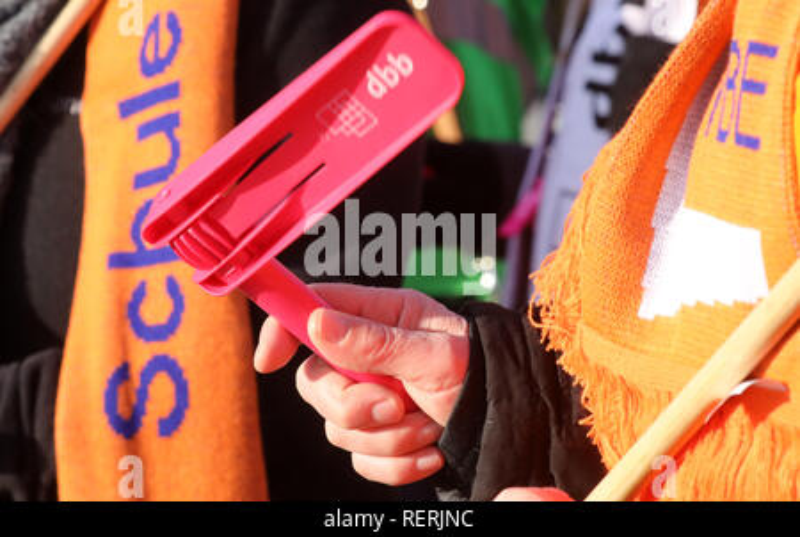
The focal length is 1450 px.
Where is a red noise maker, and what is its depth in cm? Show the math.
Pixel: (303, 164)
Edges: (200, 281), (427, 32)
Size in pixels = √((427 − 200)² + (281 − 32)²) = 337 px
True size ≈ 13.5 cm
Depth = focal length × true size ÷ size in pixels = 1450 × 13.5 ÷ 337 = 58.1 cm
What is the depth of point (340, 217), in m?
0.792
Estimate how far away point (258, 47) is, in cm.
82.4
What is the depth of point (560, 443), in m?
0.704
